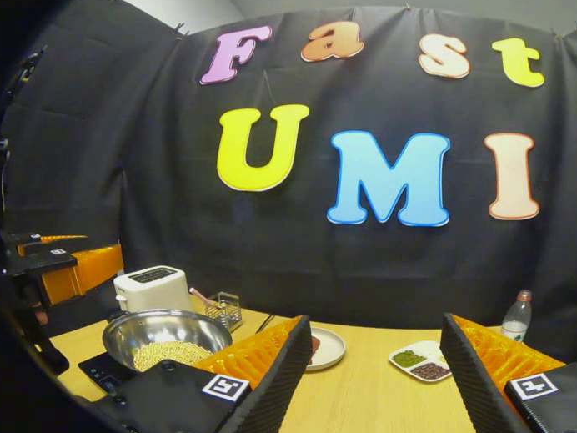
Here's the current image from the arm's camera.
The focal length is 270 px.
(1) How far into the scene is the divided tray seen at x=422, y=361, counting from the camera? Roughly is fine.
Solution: Close to 47 centimeters.
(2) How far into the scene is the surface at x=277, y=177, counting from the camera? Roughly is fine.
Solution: Close to 83 centimeters.
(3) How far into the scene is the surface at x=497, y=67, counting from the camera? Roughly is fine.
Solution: Close to 58 centimeters.
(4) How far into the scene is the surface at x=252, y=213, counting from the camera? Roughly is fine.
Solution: Close to 88 centimeters.
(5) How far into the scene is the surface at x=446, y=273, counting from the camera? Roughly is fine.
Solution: Close to 65 centimeters.
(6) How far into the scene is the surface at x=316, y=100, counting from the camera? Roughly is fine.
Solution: Close to 81 centimeters.
